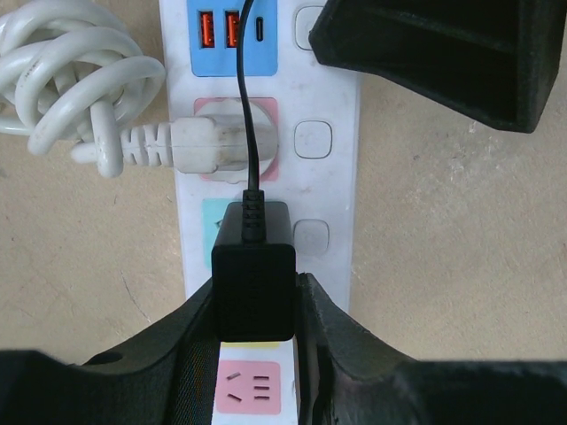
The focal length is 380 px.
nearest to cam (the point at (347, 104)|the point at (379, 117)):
point at (347, 104)
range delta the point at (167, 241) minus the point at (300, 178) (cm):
5
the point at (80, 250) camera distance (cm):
21
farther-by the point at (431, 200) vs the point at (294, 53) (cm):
4
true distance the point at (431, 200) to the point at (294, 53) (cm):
10
